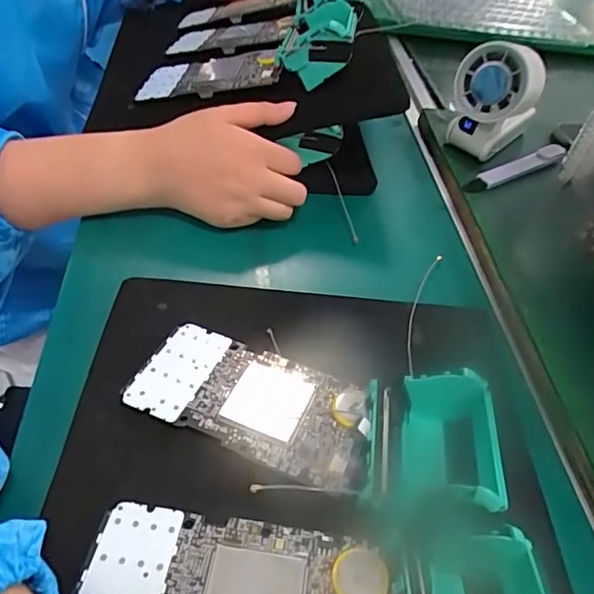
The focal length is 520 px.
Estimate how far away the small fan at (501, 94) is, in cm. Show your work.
Edge pixels: (520, 44), (479, 161)
True span ≈ 11.4 cm
Span in pixels = √((520 - 479)² + (161 - 44)²) = 124 px
Distance from the camera = focal length × true span / span in pixels = 520 × 11.4 / 124 = 47.8 cm
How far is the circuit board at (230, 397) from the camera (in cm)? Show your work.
Edge pixels: (133, 377), (366, 473)
True span ≈ 13.7 cm
Span in pixels = √((366 - 133)² + (473 - 377)²) = 252 px
Distance from the camera = focal length × true span / span in pixels = 520 × 13.7 / 252 = 28.3 cm
